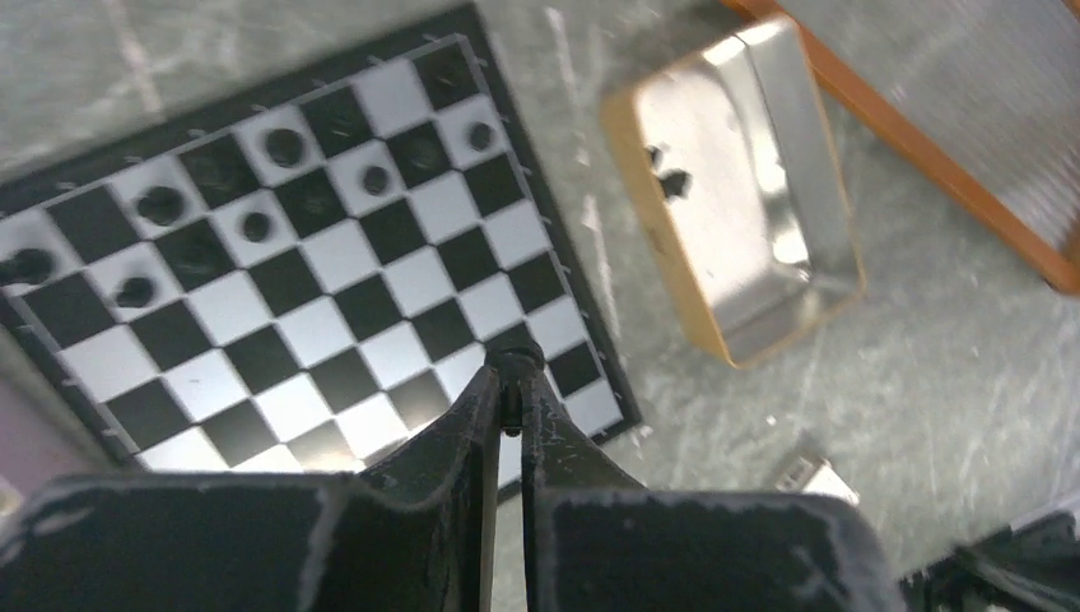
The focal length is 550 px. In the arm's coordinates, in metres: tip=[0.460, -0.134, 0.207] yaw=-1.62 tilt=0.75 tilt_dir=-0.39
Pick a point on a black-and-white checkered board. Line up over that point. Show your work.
Black-and-white checkered board: pixel (316, 318)
Going straight down, the gripper lands at: (435, 282)
Error right in the image: about -0.066 m
Error up in the image: about -0.017 m
Image right, in the arm's axes = (cos(yaw), sin(yaw)) = (cos(-1.62), sin(-1.62)) = (-0.049, -0.999)
Image up, in the arm's axes = (-sin(yaw), cos(yaw)) = (0.999, -0.049)
Move = error right * image right + error up * image up = -0.066 * (-0.049, -0.999) + (-0.017) * (0.999, -0.049) = (-0.014, 0.067) m
Target = tip + move = (0.460, -0.134) + (-0.014, 0.067) = (0.446, -0.067) m
Distance to move = sqrt((-0.014)^2 + 0.067^2) = 0.068 m
Lined up to begin with (within 0.02 m)? 0.068 >= 0.02, so no
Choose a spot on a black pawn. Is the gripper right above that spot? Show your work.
Black pawn: pixel (283, 143)
Going straight down, the gripper lands at: (435, 282)
Error right in the image: about -0.076 m
Error up in the image: about 0.075 m
Image right, in the arm's axes = (cos(yaw), sin(yaw)) = (cos(-1.62), sin(-1.62)) = (-0.049, -0.999)
Image up, in the arm's axes = (-sin(yaw), cos(yaw)) = (0.999, -0.049)
Move = error right * image right + error up * image up = -0.076 * (-0.049, -0.999) + 0.075 * (0.999, -0.049) = (0.079, 0.072) m
Target = tip + move = (0.460, -0.134) + (0.079, 0.072) = (0.539, -0.062) m
Distance to move = sqrt(0.079^2 + 0.072^2) = 0.107 m
Lined up (within 0.02 m)? 0.107 >= 0.02, so no
